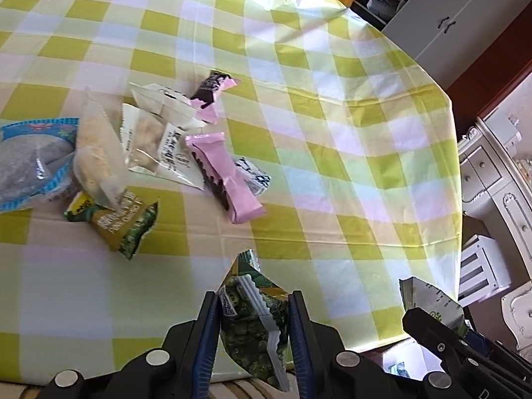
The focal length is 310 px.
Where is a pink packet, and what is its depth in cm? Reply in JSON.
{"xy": [222, 175], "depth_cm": 23.4}
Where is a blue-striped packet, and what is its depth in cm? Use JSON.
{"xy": [46, 160], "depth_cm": 14.2}
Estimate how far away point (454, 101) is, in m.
1.327
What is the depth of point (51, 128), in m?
0.160
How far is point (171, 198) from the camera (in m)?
0.228
